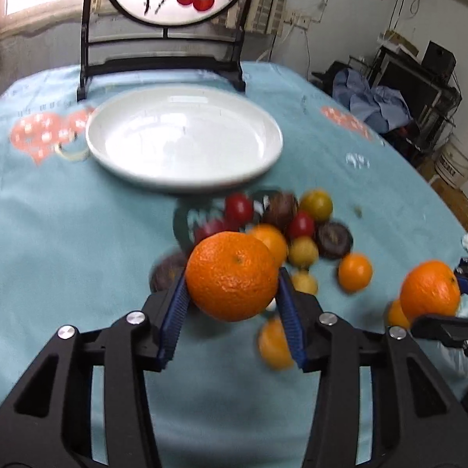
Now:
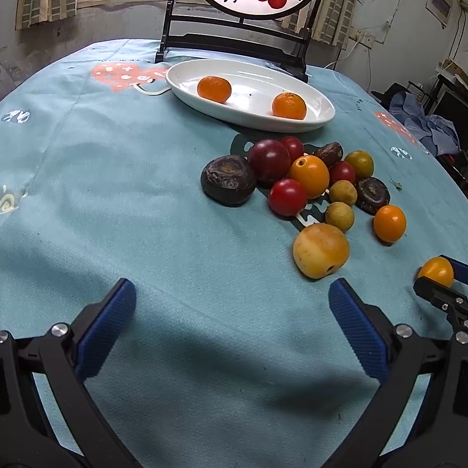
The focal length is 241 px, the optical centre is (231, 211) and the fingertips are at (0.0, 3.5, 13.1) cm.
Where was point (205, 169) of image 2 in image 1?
[152, 278]
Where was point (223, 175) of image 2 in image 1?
[170, 284]
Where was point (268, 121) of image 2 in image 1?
[208, 182]
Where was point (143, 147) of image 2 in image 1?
[80, 249]
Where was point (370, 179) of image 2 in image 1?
[330, 226]
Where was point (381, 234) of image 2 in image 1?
[347, 285]
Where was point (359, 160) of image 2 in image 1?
[316, 203]
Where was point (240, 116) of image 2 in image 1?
[176, 183]
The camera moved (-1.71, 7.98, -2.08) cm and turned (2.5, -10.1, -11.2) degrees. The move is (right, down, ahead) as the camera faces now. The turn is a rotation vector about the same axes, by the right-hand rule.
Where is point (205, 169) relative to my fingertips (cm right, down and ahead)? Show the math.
Same point in image 1: (152, 278)
Lens distortion: small
With the camera's turn undone = (152, 278) rotated by (-2.5, 10.1, 11.2) degrees = (184, 274)
Parallax in y = 274 − 169 = 105 px
Pixels from centre = 274 − 211 = 63 px
Depth = (focal length × move down − pixels from centre × move ahead) / parallax = (241 × 7.98 − 63 × (-2.08)) / 105 = (1923.18 − (-131.04)) / 105 = 2054.22 / 105 = 19.6 cm
Right of the camera = (x − centre x) × depth / focal length = (205 − 231) × 19.6 / 241 = -2.1 cm
Down from the camera = (y − centre y) × depth / focal length = (169 − 211) × 19.6 / 241 = -3.4 cm
Offset = (right, down, depth) − fingertips = (-2.1, -3.4, 19.6) − (0.0, 3.5, 13.1) = (-2.1, -6.9, 6.5) cm
Between the fingers? no
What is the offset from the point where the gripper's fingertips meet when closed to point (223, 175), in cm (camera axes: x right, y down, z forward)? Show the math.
Same point in image 1: (170, 284)
Lens distortion: small
With the camera's turn undone = (170, 284) rotated by (-2.5, 10.1, 11.2) degrees = (199, 284)
Parallax in y = 284 − 175 = 109 px
Pixels from centre = 284 − 211 = 73 px
Depth = (focal length × move down − pixels from centre × move ahead) / parallax = (241 × 7.98 − 73 × (-2.08)) / 109 = (1923.18 − (-151.84)) / 109 = 2075.02 / 109 = 19.0 cm
Right of the camera = (x − centre x) × depth / focal length = (223 − 231) × 19.0 / 241 = -0.6 cm
Down from the camera = (y − centre y) × depth / focal length = (175 − 211) × 19.0 / 241 = -2.8 cm
Offset = (right, down, depth) − fingertips = (-0.6, -2.8, 19.0) − (0.0, 3.5, 13.1) = (-0.6, -6.3, 5.9) cm
Between the fingers? no
